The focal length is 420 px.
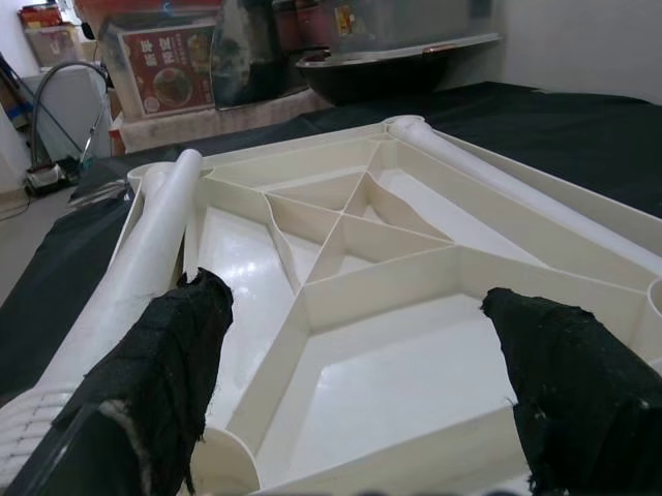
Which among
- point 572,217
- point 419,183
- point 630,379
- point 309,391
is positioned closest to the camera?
point 630,379

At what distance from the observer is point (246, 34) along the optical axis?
99.0cm

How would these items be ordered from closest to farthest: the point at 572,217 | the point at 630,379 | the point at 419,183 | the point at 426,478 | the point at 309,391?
the point at 630,379
the point at 426,478
the point at 309,391
the point at 572,217
the point at 419,183

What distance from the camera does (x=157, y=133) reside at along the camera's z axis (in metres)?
0.97

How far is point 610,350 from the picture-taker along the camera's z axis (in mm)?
69

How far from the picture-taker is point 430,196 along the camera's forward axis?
0.40 metres

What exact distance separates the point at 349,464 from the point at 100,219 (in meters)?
0.43

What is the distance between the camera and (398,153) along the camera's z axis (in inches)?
19.18

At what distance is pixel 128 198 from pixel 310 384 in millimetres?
391

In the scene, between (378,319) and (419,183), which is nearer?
(378,319)

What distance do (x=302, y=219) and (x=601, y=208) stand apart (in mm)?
215

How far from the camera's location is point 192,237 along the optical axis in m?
0.34

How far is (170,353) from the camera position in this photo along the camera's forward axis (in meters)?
0.07

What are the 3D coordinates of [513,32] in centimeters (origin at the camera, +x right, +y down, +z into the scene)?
(34.2, -41.8, 80.7)

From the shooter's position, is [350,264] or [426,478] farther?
[350,264]

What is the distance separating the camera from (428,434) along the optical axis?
14.1 cm

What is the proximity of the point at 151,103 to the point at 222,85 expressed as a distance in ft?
0.56

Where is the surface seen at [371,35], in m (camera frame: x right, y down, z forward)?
(0.067, -0.400, 0.785)

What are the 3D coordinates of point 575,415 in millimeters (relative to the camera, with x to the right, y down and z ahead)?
(40, 28, 71)

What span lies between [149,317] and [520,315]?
74mm

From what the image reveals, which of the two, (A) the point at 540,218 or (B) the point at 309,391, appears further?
(A) the point at 540,218

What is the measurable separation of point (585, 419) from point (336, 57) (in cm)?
93.5

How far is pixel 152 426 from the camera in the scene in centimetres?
6.5
